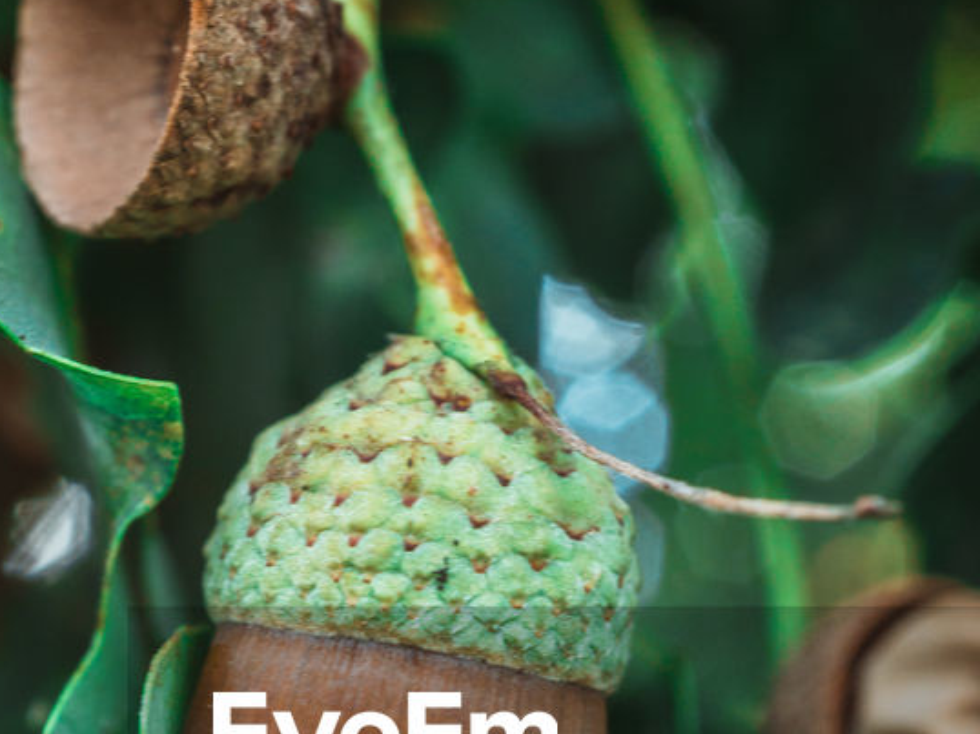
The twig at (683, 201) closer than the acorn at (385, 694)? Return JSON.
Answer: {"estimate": false}
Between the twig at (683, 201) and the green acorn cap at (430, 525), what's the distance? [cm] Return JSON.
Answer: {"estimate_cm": 4.9}
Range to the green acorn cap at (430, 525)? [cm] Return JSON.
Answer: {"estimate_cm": 9.4}
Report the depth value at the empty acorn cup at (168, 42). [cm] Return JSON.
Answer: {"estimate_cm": 10.1}
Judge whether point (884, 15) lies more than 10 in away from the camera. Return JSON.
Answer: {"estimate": false}
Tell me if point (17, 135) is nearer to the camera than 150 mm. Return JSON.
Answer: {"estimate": true}
